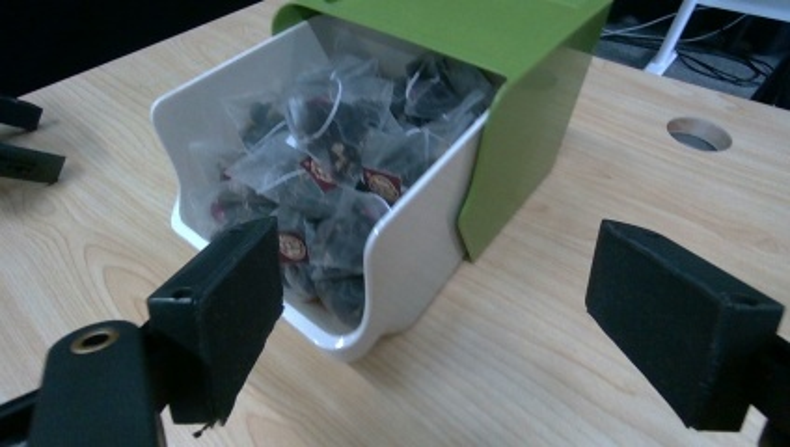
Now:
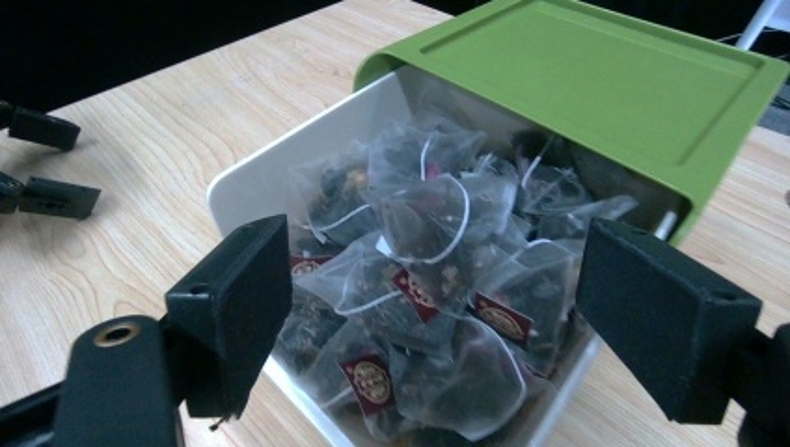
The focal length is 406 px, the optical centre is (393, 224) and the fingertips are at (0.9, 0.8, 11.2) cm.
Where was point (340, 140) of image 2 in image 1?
[265, 79]
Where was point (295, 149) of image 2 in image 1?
[225, 82]
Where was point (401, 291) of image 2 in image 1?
[305, 170]
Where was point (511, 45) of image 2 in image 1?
out of view
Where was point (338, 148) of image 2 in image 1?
[264, 85]
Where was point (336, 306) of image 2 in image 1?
[258, 188]
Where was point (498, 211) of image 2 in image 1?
[378, 107]
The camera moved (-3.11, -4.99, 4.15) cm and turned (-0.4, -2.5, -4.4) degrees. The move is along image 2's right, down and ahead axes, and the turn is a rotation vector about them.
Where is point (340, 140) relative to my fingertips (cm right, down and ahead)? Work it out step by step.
Same point in image 1: (265, 79)
Lens distortion: small
Without the rotation = (265, 79) rotated by (0.4, 2.5, 4.4) degrees = (295, 69)
Parallax in y = 69 - 140 = -71 px
Pixels from centre = 69 - 224 = -155 px
Depth = (focal length * move down - pixels from centre * move ahead) / parallax = (406 * (-4.99) - (-155) * 4.15) / (-71) = (-2025.94 - (-643.25)) / (-71) = -1382.69 / (-71) = 19.5 cm
Right of the camera = (x - centre x) * depth / focal length = (340 - 393) * 19.5 / 406 = -2.5 cm
Down from the camera = (y - centre y) * depth / focal length = (140 - 224) * 19.5 / 406 = -4.0 cm
Offset = (right, down, depth) - fingertips = (-2.5, -4.0, 19.5) - (0.9, 0.8, 11.2) = (-3.4, -4.8, 8.3) cm
Would the fingertips close on that exact spot? no
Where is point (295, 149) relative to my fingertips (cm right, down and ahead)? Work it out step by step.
Same point in image 1: (225, 82)
Lens distortion: small
Without the rotation = (225, 82) rotated by (0.4, 2.5, 4.4) degrees = (256, 70)
Parallax in y = 70 - 149 = -79 px
Pixels from centre = 70 - 224 = -154 px
Depth = (focal length * move down - pixels from centre * move ahead) / parallax = (406 * (-4.99) - (-154) * 4.15) / (-79) = (-2025.94 - (-639.1)) / (-79) = -1386.84 / (-79) = 17.6 cm
Right of the camera = (x - centre x) * depth / focal length = (295 - 393) * 17.6 / 406 = -4.2 cm
Down from the camera = (y - centre y) * depth / focal length = (149 - 224) * 17.6 / 406 = -3.3 cm
Offset = (right, down, depth) - fingertips = (-4.2, -3.3, 17.6) - (0.9, 0.8, 11.2) = (-5.1, -4.1, 6.4) cm
Would the fingertips close on that exact spot? no
